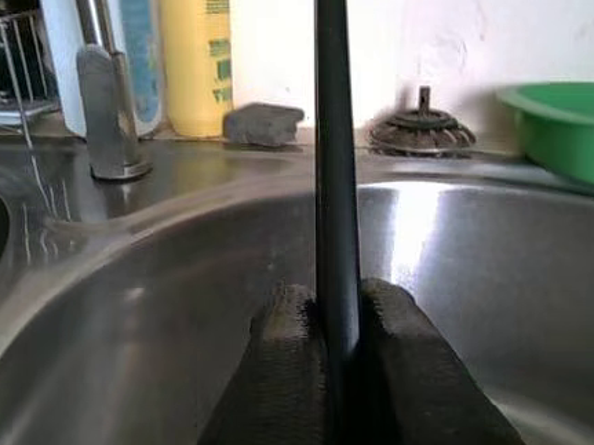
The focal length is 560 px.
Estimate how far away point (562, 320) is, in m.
0.32
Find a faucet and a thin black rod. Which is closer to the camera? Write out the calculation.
Faucet: pixel (117, 159), depth ≈ 32.1 cm
Thin black rod: pixel (335, 148), depth ≈ 9.7 cm
Compare the depths: 9.7 < 32.1
Closer: thin black rod
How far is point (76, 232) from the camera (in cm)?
28.7
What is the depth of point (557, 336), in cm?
32.5
